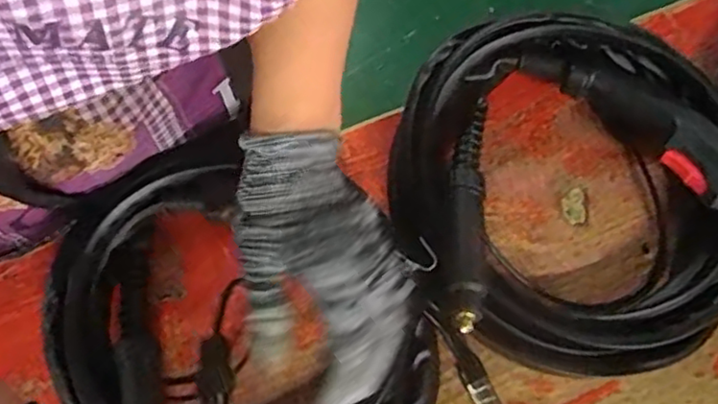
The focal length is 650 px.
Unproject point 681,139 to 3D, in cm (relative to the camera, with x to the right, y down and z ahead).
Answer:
(22.7, -4.5, 46.7)

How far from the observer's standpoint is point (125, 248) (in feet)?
1.60

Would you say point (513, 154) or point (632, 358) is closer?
point (632, 358)

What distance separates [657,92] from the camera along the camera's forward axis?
1.625 ft

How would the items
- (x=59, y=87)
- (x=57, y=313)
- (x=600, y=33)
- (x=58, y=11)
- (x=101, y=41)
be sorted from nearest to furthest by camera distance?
1. (x=58, y=11)
2. (x=101, y=41)
3. (x=59, y=87)
4. (x=57, y=313)
5. (x=600, y=33)

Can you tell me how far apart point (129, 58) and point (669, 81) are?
40.4 centimetres

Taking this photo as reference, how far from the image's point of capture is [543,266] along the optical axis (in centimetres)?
51.1

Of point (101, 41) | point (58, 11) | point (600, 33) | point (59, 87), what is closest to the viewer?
point (58, 11)

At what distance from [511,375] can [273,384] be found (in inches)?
6.86

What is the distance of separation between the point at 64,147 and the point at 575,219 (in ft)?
1.24

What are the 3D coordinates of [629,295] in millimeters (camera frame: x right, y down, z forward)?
(201, 69, 498)

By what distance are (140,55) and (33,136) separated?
0.434 ft

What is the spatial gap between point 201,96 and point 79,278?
0.524 feet

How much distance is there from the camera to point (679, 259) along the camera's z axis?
0.51 meters

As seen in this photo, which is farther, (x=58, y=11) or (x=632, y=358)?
(x=632, y=358)

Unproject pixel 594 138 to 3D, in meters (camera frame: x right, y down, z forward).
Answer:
(0.192, -0.053, 0.538)

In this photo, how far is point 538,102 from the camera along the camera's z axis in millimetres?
541

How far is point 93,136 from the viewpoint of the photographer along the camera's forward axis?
0.39 meters

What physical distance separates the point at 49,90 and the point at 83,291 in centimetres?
21.4

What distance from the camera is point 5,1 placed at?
226 millimetres

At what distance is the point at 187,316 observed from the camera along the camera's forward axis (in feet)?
1.64

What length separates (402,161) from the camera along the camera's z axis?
0.48m

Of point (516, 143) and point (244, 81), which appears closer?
point (244, 81)
